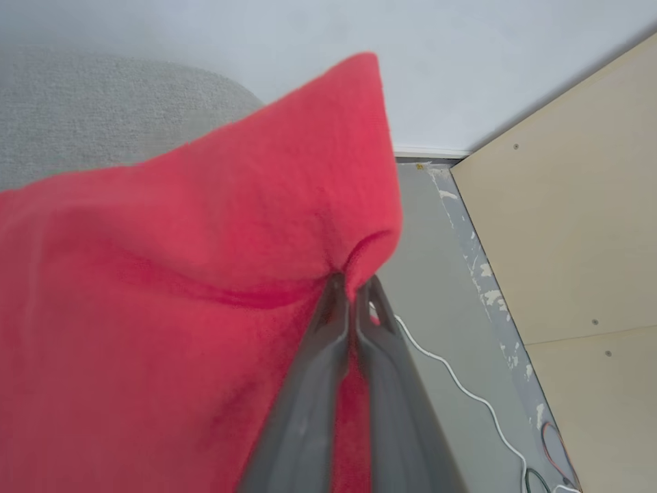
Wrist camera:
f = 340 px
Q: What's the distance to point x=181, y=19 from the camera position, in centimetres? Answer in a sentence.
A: The depth of point x=181, y=19 is 38.8 cm.
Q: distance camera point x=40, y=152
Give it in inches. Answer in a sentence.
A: The distance between the lens and point x=40, y=152 is 8.5 in.
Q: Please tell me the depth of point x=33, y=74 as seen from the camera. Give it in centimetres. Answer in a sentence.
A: In camera coordinates, point x=33, y=74 has a depth of 23.5 cm.
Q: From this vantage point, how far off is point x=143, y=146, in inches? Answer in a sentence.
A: The camera is separated from point x=143, y=146 by 9.9 in.
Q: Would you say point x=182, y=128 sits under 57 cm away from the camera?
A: Yes
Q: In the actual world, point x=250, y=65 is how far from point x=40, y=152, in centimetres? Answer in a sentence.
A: The distance separating point x=250, y=65 and point x=40, y=152 is roughly 31.8 cm.
